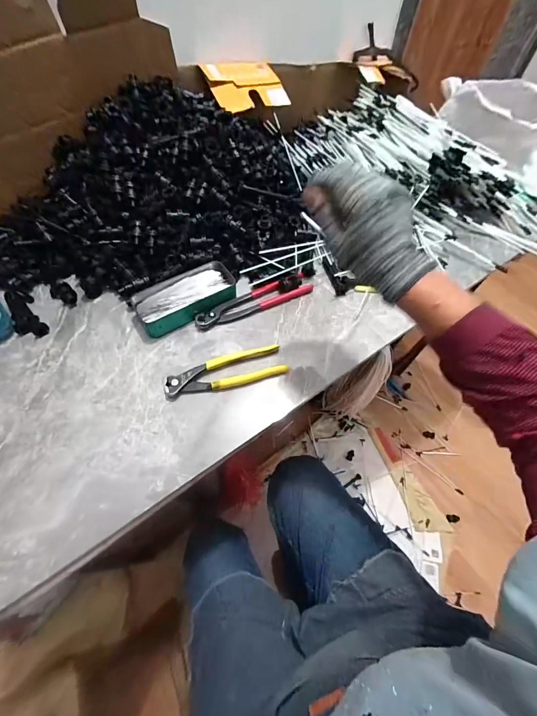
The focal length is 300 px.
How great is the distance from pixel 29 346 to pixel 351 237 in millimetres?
470

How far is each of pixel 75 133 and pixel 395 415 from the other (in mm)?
1297

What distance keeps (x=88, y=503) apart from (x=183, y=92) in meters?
0.659

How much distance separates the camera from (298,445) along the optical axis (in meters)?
1.147

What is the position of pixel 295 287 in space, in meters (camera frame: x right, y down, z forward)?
(0.044, -0.117, 0.504)

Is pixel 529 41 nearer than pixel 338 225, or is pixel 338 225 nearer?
pixel 338 225

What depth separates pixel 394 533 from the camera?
1009 millimetres

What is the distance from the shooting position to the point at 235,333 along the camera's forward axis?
1.524ft

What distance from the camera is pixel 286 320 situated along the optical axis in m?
0.483

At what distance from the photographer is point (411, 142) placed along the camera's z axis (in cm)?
55.9

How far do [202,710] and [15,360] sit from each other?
54.2 cm

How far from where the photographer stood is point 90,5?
453 mm

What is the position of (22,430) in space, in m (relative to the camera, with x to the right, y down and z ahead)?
(-0.313, 0.092, 0.383)

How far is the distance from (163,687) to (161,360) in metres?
0.949

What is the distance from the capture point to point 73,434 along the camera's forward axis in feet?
1.249

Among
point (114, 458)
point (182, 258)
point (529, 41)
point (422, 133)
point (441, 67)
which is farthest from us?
point (441, 67)

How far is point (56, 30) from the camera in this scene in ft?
1.482

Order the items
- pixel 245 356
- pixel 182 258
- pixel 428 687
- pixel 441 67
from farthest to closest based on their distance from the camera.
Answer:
1. pixel 441 67
2. pixel 182 258
3. pixel 245 356
4. pixel 428 687

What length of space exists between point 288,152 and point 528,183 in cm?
75.3

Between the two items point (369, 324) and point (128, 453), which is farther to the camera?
point (369, 324)

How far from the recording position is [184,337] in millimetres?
457

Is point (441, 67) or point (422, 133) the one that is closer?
point (422, 133)

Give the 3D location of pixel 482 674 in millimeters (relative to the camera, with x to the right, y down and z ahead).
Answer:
(122, 180, 172)
